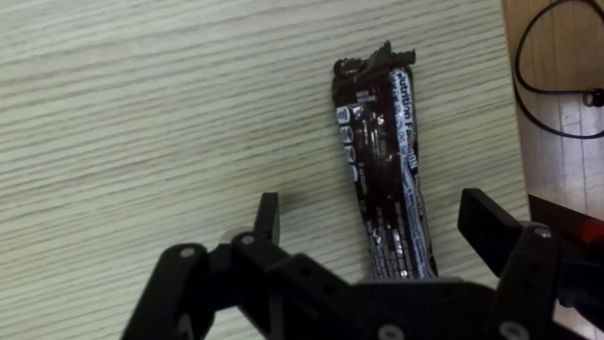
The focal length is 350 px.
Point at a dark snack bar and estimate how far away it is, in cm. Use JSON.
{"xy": [384, 179], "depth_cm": 14.7}
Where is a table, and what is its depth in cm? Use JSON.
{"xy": [165, 155], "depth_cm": 15.9}
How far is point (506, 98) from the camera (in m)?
0.169
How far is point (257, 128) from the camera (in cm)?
16.1
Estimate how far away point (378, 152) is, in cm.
14.6
